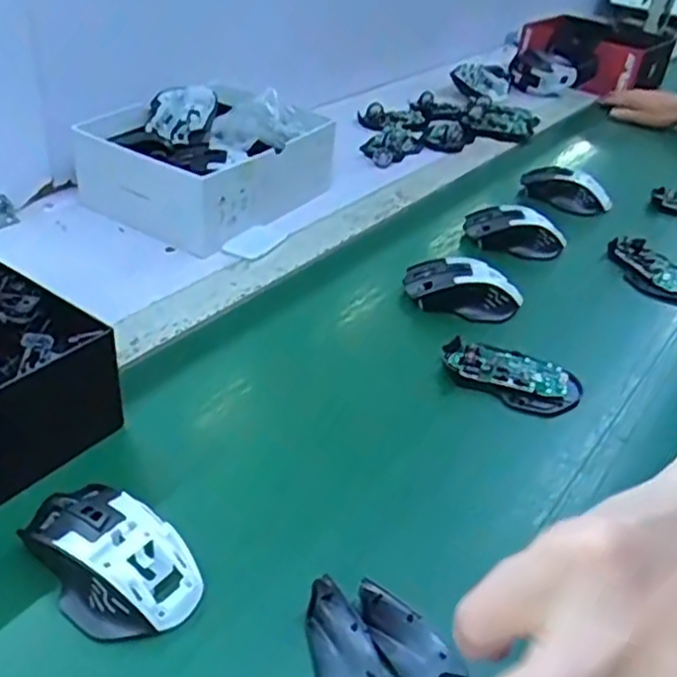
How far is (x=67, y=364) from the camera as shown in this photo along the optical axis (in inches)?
18.13

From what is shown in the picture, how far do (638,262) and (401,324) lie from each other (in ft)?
0.935

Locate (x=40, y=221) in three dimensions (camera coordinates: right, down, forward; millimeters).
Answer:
(-319, -125, 754)

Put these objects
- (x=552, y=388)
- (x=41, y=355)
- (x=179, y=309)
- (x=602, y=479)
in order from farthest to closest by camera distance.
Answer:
(x=179, y=309)
(x=552, y=388)
(x=602, y=479)
(x=41, y=355)

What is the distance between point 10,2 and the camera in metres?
0.704

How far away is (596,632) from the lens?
14.9 centimetres

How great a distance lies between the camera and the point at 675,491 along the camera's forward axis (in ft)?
0.602

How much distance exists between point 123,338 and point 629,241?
546 mm

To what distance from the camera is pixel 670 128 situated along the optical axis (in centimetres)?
112.0

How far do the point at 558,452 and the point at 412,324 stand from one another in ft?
0.628

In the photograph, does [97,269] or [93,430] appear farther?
[97,269]

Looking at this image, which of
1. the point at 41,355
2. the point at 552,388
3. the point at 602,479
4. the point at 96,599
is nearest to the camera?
the point at 96,599

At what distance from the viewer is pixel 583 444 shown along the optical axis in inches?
21.65

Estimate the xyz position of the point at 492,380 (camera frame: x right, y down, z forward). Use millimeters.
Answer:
(127, 35, 588)

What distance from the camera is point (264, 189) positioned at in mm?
758

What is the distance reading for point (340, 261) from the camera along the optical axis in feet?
2.513

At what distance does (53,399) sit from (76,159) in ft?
1.317

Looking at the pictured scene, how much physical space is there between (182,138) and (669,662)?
0.759 m

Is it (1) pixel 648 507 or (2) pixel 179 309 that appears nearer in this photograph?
(1) pixel 648 507

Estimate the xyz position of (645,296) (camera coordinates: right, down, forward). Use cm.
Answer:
(31.6, -4.3, 74.1)

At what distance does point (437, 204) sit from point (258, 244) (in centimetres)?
23.0

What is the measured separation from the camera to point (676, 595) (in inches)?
6.09

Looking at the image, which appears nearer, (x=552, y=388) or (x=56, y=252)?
(x=552, y=388)
